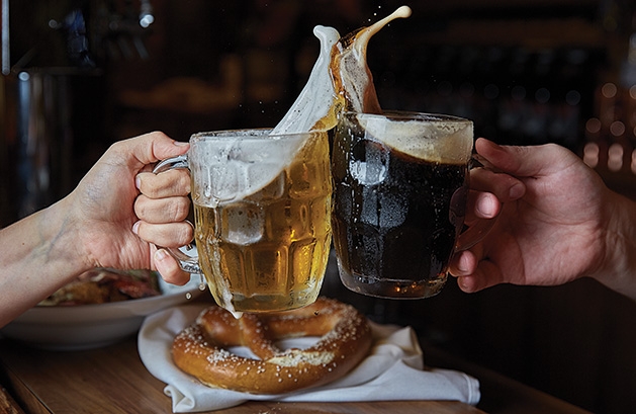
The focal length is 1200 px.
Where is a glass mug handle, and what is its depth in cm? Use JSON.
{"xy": [178, 253], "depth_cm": 87.4}
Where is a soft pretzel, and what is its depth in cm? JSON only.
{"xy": [273, 360], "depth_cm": 95.6}
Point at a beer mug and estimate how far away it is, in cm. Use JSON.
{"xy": [398, 199], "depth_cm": 79.1}
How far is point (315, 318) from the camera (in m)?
1.074
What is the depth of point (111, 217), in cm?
94.6
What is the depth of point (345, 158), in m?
0.801
